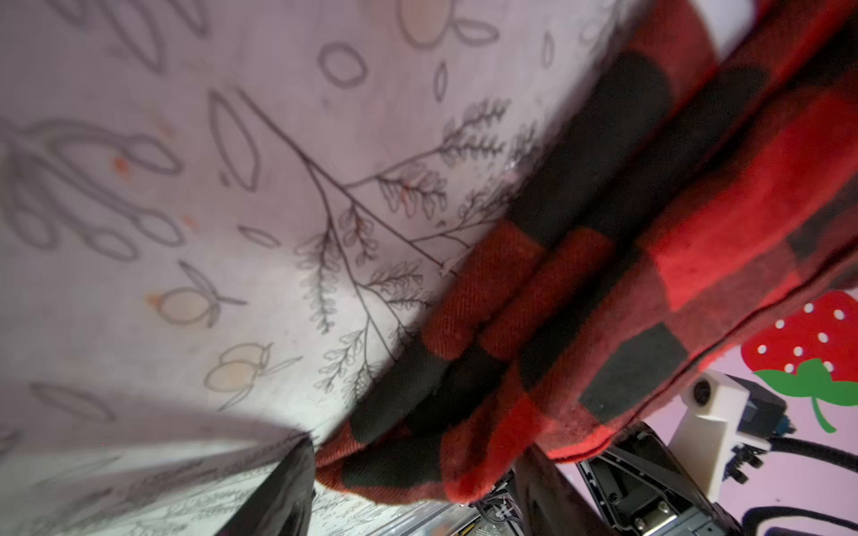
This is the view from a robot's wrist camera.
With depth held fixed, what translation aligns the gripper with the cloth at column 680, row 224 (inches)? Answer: 2.2in to the right, then 2.7in up
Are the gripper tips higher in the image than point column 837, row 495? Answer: yes
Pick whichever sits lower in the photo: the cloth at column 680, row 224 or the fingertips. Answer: the fingertips
